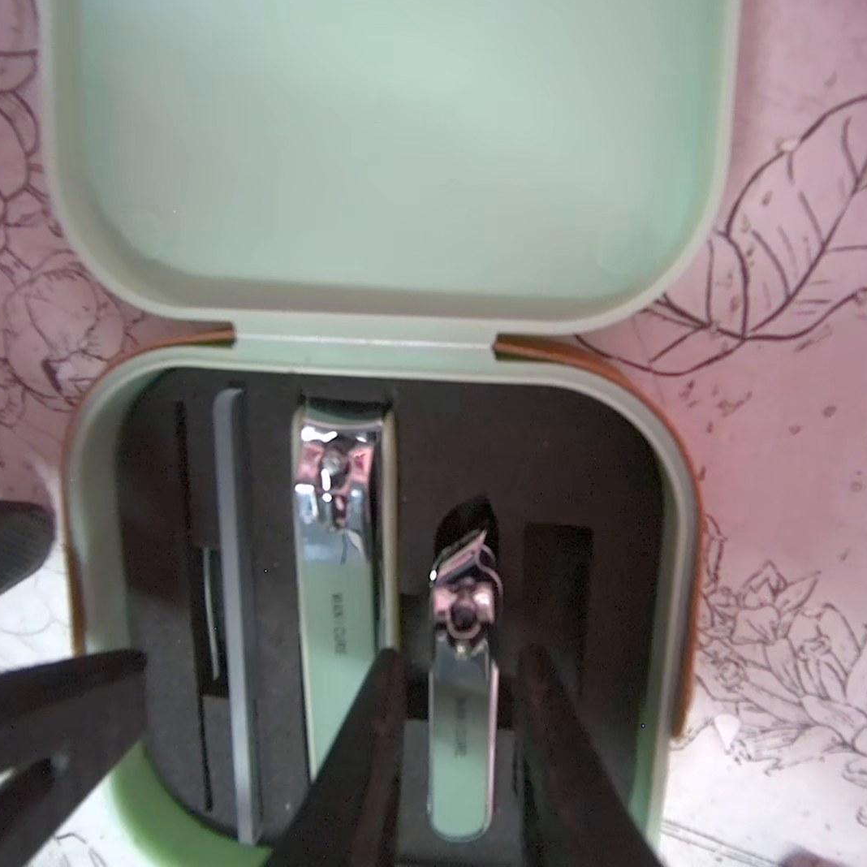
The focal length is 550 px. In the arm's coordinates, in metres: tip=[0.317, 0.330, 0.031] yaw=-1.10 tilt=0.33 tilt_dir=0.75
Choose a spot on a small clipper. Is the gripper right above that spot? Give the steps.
Small clipper: at (461, 728)
Spot straight below the gripper: (465, 660)
Gap right in the picture ≈ -0.001 m
Gap up in the picture ≈ -0.014 m
Picture right, in the arm's axes = (cos(yaw), sin(yaw)) = (cos(-1.10), sin(-1.10)) = (0.454, -0.891)
Picture up, in the arm's axes = (-sin(yaw), cos(yaw)) = (0.891, 0.454)
Move = gap right × picture right + gap up × picture up = -0.001 × (0.454, -0.891) + (-0.014) × (0.891, 0.454) = (-0.013, -0.005) m
New position = tip + move = (0.317, 0.330) + (-0.013, -0.005) = (0.304, 0.325) m
Length of the move = √((-0.013)² + (-0.005)²) = 0.014 m
Lined up (within 0.02 m)? 0.014 < 0.02, so yes
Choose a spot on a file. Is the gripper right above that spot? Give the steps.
File: at (233, 567)
Spot straight below the gripper: (465, 660)
Gap right in the picture ≈ -0.044 m
Gap up in the picture ≈ 0.016 m
Picture right, in the arm's axes = (cos(yaw), sin(yaw)) = (cos(-1.10), sin(-1.10)) = (0.454, -0.891)
Picture up, in the arm's axes = (-sin(yaw), cos(yaw)) = (0.891, 0.454)
Move = gap right × picture right + gap up × picture up = -0.044 × (0.454, -0.891) + 0.016 × (0.891, 0.454) = (-0.006, 0.046) m
New position = tip + move = (0.317, 0.330) + (-0.006, 0.046) = (0.311, 0.376) m
Length of the move = √((-0.006)² + 0.046²) = 0.046 m
Lined up (within 0.02 m)? 0.046 ≥ 0.02, so no
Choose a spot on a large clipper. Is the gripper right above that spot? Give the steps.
Large clipper: at (342, 567)
Spot straight below the gripper: (465, 660)
Gap right in the picture ≈ -0.023 m
Gap up in the picture ≈ 0.017 m
Picture right, in the arm's axes = (cos(yaw), sin(yaw)) = (cos(-1.10), sin(-1.10)) = (0.454, -0.891)
Picture up, in the arm's axes = (-sin(yaw), cos(yaw)) = (0.891, 0.454)
Move = gap right × picture right + gap up × picture up = -0.023 × (0.454, -0.891) + 0.017 × (0.891, 0.454) = (0.005, 0.028) m
New position = tip + move = (0.317, 0.330) + (0.005, 0.028) = (0.322, 0.358) m
Length of the move = √(0.005² + 0.028²) = 0.028 m
Lined up (within 0.02 m)? 0.028 ≥ 0.02, so no
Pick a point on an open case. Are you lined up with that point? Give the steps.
Open case: at (676, 567)
Spot straight below the gripper: (465, 660)
Gap right in the picture ≈ 0.036 m
Gap up in the picture ≈ 0.020 m
Picture right, in the arm's axes = (cos(yaw), sin(yaw)) = (cos(-1.10), sin(-1.10)) = (0.454, -0.891)
Picture up, in the arm's axes = (-sin(yaw), cos(yaw)) = (0.891, 0.454)
Move = gap right × picture right + gap up × picture up = 0.036 × (0.454, -0.891) + 0.020 × (0.891, 0.454) = (0.034, -0.023) m
New position = tip + move = (0.317, 0.330) + (0.034, -0.023) = (0.351, 0.307) m
Length of the move = √(0.034² + (-0.023)²) = 0.041 m
Lined up (within 0.02 m)? 0.041 ≥ 0.02, so no
